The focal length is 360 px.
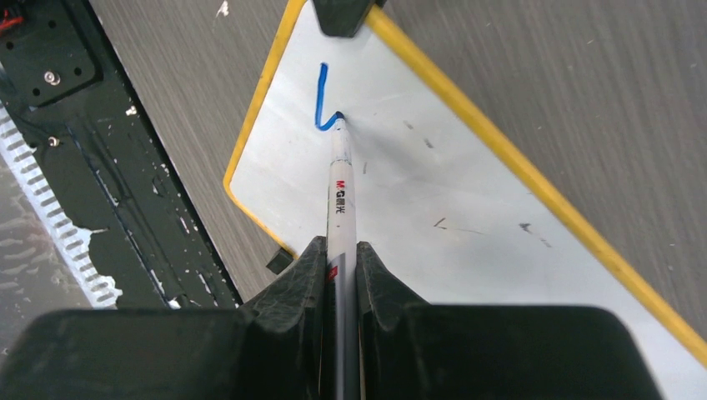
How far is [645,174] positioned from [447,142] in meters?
0.275

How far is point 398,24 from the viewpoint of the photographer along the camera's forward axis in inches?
11.60

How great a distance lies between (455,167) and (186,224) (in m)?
0.259

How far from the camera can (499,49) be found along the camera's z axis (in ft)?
0.972

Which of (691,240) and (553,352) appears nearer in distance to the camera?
(553,352)

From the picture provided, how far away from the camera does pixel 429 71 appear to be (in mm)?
126

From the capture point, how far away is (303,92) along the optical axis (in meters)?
0.170

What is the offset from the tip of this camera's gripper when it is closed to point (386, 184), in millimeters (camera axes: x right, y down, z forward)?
(22, -28, 32)

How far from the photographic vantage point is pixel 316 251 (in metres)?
0.125

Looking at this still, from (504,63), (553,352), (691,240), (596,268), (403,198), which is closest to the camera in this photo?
(553,352)

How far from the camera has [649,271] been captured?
1.067 ft

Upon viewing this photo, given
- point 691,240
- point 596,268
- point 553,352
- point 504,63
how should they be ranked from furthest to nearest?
point 691,240 > point 504,63 > point 596,268 > point 553,352

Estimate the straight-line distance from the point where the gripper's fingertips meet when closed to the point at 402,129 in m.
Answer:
0.056

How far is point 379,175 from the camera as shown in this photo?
180mm

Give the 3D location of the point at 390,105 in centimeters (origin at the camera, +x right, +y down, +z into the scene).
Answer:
(1.7, -4.1, 14.8)

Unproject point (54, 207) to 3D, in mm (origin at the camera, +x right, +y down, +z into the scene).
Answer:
(-264, 2, 319)

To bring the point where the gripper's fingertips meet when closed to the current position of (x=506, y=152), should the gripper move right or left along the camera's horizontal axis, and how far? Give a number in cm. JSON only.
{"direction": "right", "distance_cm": 6.1}

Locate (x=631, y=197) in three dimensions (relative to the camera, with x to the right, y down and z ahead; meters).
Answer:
(0.249, -0.007, 0.314)

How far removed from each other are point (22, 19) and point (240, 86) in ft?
0.590

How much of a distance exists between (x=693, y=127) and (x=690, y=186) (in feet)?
0.167

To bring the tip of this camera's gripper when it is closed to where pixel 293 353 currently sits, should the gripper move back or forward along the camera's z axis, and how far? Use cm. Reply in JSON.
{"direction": "back", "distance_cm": 9.6}

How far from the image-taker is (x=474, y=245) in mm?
177

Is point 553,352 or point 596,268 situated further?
point 596,268

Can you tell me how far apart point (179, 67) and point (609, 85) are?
0.362 meters

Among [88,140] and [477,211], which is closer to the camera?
[477,211]

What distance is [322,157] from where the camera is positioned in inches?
7.74

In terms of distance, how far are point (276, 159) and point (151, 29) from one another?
184mm
